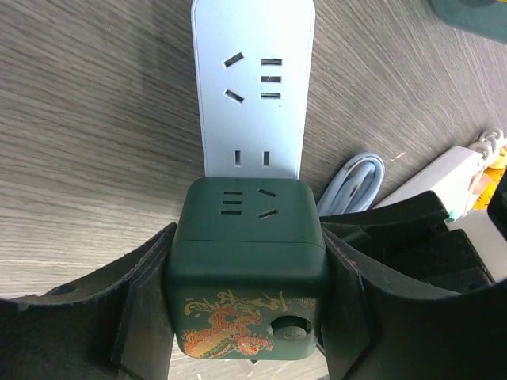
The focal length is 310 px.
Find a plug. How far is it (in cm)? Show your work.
Position in the image: (252, 43)
Endpoints: (197, 89), (307, 89)
Apparent size = 307 - 197 = 110 px
Actual size: about 4.2 cm
Depth = focal length * actual size / apparent size = 310 * 4.2 / 110 = 11.8 cm
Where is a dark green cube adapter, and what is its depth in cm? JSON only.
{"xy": [249, 277], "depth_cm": 9.6}
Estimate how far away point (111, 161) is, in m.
0.149
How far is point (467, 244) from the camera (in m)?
0.182
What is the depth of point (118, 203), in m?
0.161
